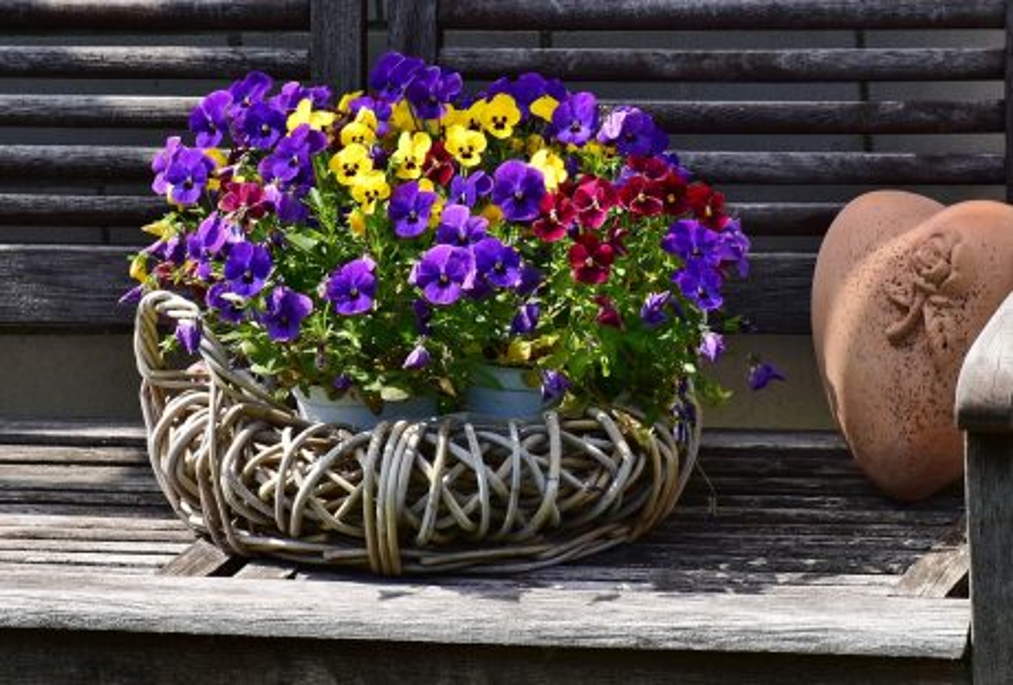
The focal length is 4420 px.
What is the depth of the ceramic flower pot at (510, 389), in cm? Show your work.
Opposite edges: (465, 404), (546, 404)
Actual size ≈ 10.7 cm
Apparent size = 546 − 465 = 81 px
Distance = focal length × actual size / apparent size = 4420 × 10.7 / 81 = 583.9 cm
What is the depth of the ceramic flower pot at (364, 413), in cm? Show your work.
Opposite edges: (295, 402), (436, 413)
Actual size ≈ 18.6 cm
Apparent size = √((436 − 295)² + (413 − 402)²) = 141 px
Distance = focal length × actual size / apparent size = 4420 × 18.6 / 141 = 583.1 cm
